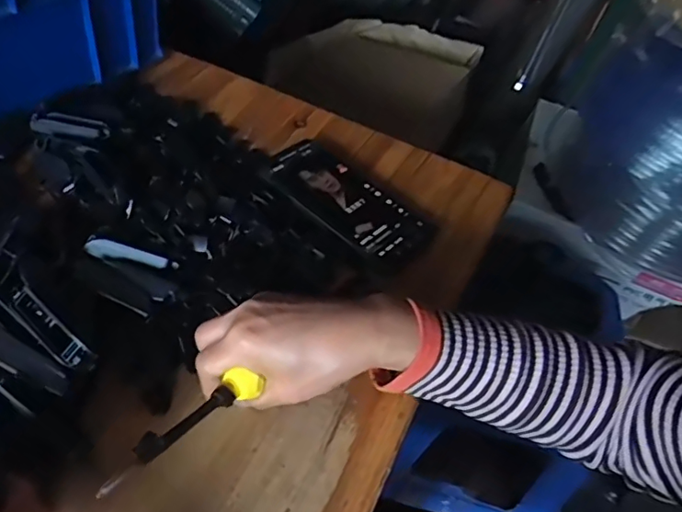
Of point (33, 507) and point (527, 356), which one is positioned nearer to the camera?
point (33, 507)

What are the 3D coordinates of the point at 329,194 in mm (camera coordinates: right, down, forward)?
(-12, -56, 505)

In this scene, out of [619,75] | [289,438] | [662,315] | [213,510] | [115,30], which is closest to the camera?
[213,510]

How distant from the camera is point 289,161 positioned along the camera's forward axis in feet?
1.705

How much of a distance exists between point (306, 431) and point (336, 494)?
0.152 ft

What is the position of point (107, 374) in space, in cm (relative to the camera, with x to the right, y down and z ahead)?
(-15.9, 8.1, 34.4)

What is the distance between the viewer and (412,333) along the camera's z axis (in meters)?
0.317

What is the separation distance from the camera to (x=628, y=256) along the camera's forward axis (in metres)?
0.911

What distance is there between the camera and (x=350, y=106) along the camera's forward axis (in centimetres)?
117.0

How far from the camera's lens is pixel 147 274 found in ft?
1.264

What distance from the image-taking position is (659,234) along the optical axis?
0.857 m

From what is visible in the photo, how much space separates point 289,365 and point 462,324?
0.110 m

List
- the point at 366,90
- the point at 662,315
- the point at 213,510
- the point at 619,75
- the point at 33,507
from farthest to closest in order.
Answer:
the point at 366,90
the point at 662,315
the point at 619,75
the point at 213,510
the point at 33,507

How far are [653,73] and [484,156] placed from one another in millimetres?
419

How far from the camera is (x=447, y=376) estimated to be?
1.093 ft

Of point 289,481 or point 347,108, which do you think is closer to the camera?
point 289,481

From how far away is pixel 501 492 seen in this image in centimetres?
91.3

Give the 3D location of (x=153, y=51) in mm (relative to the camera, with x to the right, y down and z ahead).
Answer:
(-218, -235, 614)

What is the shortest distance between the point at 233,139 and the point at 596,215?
2.073 ft

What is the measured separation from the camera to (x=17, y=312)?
1.084 feet

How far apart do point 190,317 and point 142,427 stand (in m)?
0.086

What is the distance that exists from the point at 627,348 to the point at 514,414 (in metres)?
0.083

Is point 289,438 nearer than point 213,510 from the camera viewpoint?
No
